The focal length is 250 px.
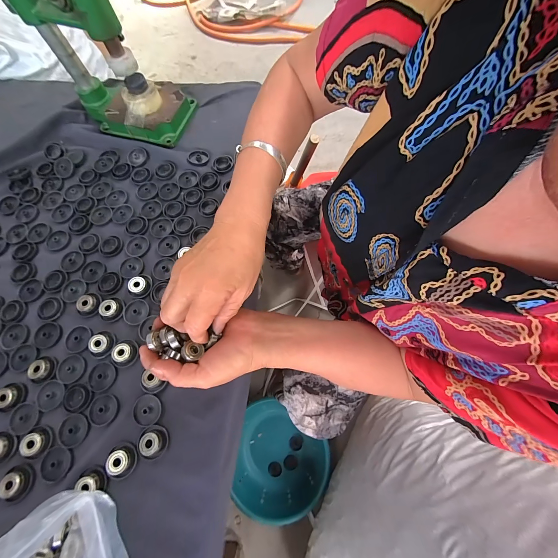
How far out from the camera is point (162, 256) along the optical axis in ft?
1.19

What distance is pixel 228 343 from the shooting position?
0.25 m

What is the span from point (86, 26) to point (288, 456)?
3.072 ft

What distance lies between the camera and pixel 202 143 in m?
0.44

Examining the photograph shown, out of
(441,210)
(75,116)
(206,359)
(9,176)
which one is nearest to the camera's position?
(441,210)

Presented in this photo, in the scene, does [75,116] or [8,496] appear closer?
[8,496]

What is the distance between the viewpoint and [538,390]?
17.9 cm

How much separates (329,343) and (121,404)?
0.26m

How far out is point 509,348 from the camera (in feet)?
0.61

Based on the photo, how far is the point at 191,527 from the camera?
25.8cm

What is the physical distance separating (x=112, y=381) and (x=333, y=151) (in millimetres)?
1030

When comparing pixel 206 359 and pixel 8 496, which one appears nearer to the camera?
pixel 206 359

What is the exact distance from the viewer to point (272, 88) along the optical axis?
28.1 centimetres

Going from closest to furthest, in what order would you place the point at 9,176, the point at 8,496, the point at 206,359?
the point at 206,359 < the point at 8,496 < the point at 9,176

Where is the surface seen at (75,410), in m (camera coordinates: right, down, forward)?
(-0.241, 0.155, 0.299)

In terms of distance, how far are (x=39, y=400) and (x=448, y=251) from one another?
45.7 centimetres

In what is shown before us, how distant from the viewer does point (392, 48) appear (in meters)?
0.20

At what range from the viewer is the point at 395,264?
24.2 centimetres

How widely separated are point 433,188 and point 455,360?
162mm

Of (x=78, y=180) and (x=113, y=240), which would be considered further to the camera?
(x=78, y=180)

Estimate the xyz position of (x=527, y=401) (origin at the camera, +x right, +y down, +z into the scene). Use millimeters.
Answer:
(190, 93, 193)

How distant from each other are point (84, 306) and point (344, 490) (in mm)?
581

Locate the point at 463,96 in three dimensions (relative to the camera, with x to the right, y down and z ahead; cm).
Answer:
(11.8, -11.7, 16.2)
